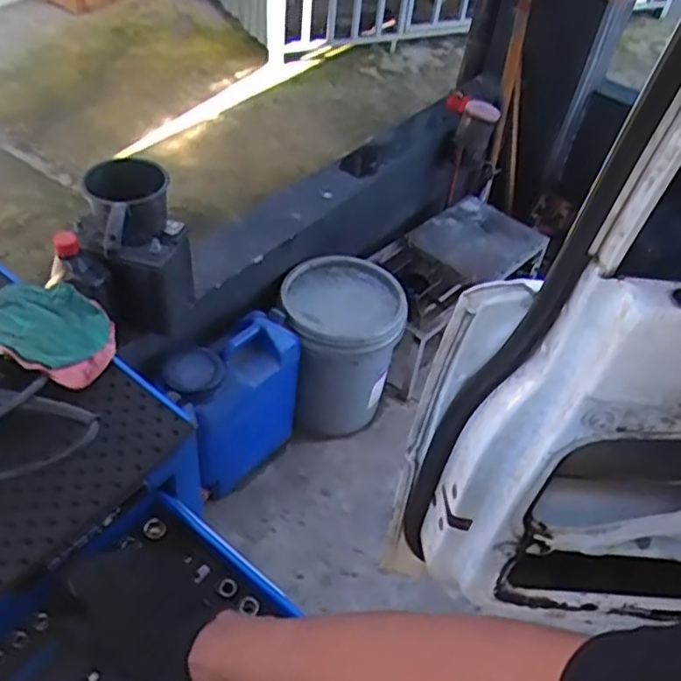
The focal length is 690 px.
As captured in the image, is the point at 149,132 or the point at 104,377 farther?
the point at 149,132

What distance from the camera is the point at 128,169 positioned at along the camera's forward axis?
120.5 cm

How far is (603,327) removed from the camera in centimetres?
42.4

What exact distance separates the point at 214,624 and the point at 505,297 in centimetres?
31.8

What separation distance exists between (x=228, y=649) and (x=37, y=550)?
0.176 m

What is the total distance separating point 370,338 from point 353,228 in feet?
1.201

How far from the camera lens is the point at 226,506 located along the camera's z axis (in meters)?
1.556

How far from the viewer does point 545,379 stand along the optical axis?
48.2 cm

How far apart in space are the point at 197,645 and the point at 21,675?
0.547ft

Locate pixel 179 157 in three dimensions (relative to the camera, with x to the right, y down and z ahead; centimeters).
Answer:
(-58.0, -65.8, 246.0)

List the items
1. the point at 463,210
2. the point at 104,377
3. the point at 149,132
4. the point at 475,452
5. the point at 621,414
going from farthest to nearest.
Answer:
the point at 149,132, the point at 463,210, the point at 104,377, the point at 475,452, the point at 621,414

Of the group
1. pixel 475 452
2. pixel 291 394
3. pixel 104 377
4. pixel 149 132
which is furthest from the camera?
pixel 149 132

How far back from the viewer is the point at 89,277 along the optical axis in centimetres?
119.1

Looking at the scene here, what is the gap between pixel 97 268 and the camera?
3.945ft

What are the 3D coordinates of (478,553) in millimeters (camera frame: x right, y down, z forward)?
(127, 196, 630)

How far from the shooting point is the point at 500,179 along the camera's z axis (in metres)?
2.067

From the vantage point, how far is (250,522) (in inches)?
60.90

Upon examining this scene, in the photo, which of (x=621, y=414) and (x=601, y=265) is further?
(x=621, y=414)

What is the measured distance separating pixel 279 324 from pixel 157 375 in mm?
282

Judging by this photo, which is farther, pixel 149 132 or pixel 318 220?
pixel 149 132

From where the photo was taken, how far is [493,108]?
1.894 meters

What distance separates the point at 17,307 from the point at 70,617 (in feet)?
1.002

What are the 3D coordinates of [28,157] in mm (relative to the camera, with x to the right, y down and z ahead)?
(-1137, -668, 2497)
